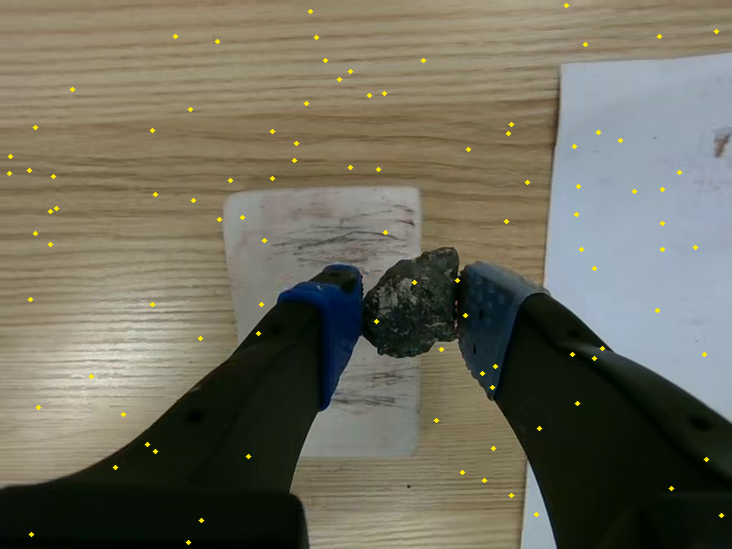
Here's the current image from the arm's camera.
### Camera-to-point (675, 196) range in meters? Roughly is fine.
0.15 m.

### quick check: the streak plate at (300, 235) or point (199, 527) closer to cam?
Point (199, 527).

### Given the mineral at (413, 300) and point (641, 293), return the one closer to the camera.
The mineral at (413, 300).

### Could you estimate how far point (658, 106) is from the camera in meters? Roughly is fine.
0.14 m.

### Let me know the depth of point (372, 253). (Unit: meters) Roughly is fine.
0.15 m.

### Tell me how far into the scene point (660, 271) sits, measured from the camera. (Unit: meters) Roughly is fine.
0.16 m.

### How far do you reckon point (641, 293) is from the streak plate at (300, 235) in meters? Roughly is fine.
0.12 m.

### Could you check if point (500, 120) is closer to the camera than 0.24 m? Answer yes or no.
Yes.

